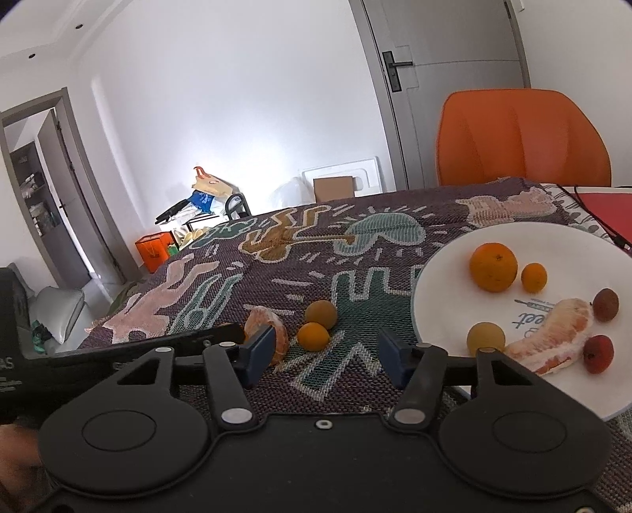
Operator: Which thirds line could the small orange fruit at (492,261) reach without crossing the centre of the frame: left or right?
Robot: right
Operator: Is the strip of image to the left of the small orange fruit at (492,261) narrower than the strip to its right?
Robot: no
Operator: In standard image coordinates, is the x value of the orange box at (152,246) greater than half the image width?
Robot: no
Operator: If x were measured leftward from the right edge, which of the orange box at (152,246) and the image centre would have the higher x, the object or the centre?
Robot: the object
